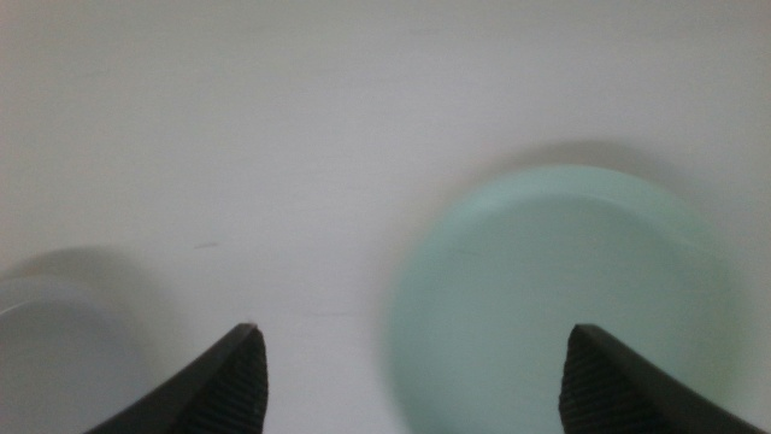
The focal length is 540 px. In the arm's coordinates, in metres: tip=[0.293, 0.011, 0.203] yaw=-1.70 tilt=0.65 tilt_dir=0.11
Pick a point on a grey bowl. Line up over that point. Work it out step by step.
Grey bowl: at (54, 350)
Where the gripper would land: (458, 373)
Gap right in the picture ~ -0.254 m
Gap up in the picture ~ 0.012 m
Picture right, in the arm's axes = (cos(yaw), sin(yaw)) = (cos(-1.70), sin(-1.70)) = (-0.129, -0.992)
Picture up, in the arm's axes = (-sin(yaw), cos(yaw)) = (0.992, -0.129)
Move = gap right * picture right + gap up * picture up = -0.254 * (-0.129, -0.992) + 0.012 * (0.992, -0.129) = (0.045, 0.250) m
Goal = tip + move = (0.293, 0.011) + (0.045, 0.250) = (0.338, 0.261) m
Distance to move = sqrt(0.045**2 + 0.250**2) = 0.254 m
Lined up to begin with (within 0.02 m)? 0.254 >= 0.02, so no
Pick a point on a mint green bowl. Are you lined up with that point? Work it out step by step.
Mint green bowl: at (560, 295)
Where the gripper would land: (458, 373)
Gap right in the picture ~ 0.057 m
Gap up in the picture ~ 0.042 m
Picture right, in the arm's axes = (cos(yaw), sin(yaw)) = (cos(-1.70), sin(-1.70)) = (-0.129, -0.992)
Picture up, in the arm's axes = (-sin(yaw), cos(yaw)) = (0.992, -0.129)
Move = gap right * picture right + gap up * picture up = 0.057 * (-0.129, -0.992) + 0.042 * (0.992, -0.129) = (0.034, -0.062) m
Goal = tip + move = (0.293, 0.011) + (0.034, -0.062) = (0.327, -0.051) m
Distance to move = sqrt(0.034**2 + (-0.062)**2) = 0.071 m
Lined up (within 0.02 m)? 0.071 >= 0.02, so no
